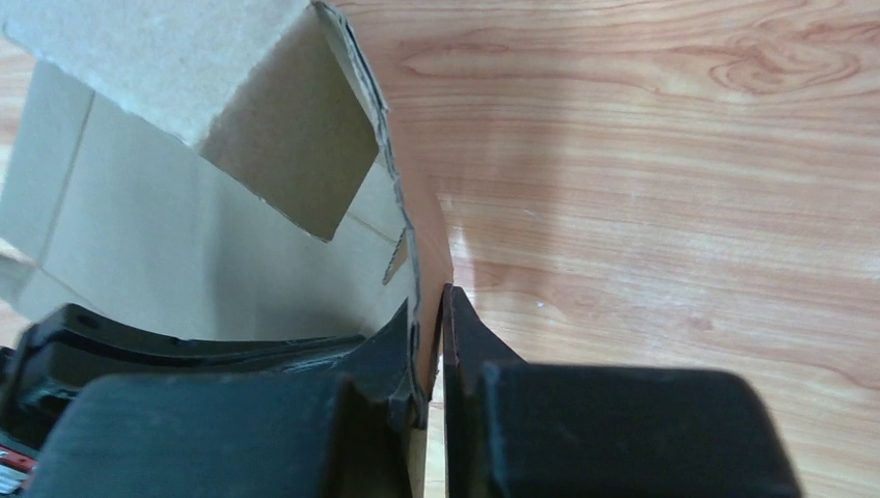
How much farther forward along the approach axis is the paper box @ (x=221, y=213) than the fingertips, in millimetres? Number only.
81
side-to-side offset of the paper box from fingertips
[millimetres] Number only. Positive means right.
-107
